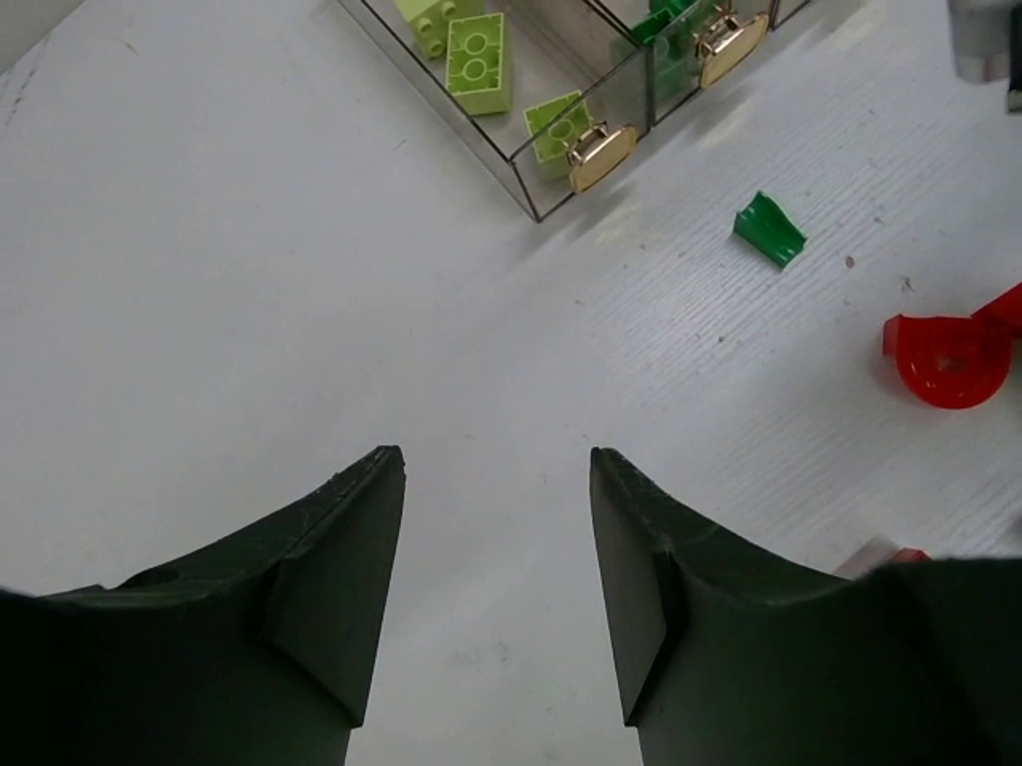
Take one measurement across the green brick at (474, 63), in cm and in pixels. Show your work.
Real size ≈ 3.5 cm
Opposite edges: (447, 63), (510, 63)
Size in pixels = 510 - 447 = 63 px
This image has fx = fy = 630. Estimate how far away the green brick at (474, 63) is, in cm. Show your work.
Distance from the camera = focal length × real size / size in pixels = 630 × 3.5 / 63 = 35.0 cm
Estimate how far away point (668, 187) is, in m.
0.325
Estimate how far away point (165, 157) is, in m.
0.406
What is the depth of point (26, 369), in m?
0.401
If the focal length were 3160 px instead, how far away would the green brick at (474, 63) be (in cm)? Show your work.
Distance from the camera = focal length × real size / size in pixels = 3160 × 3.5 / 63 = 175.6 cm
